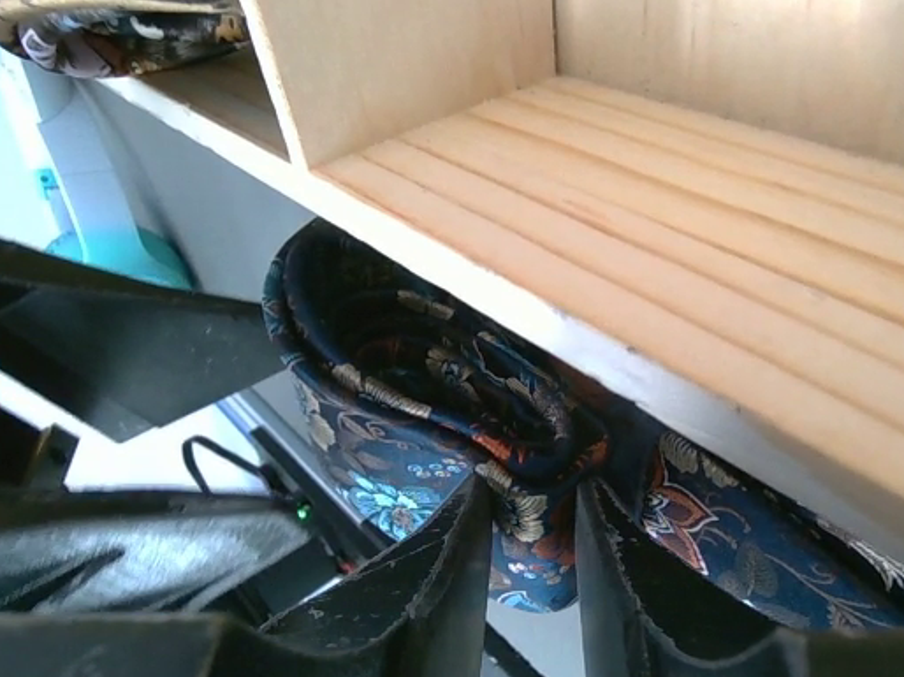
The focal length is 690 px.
In the left-right direction, the fabric at (99, 39) is displaced from the claw by 0.072 m to the left.
Only counting the approach direction, the fabric at (99, 39) is forward of the fingertip plane by 0.038 m.
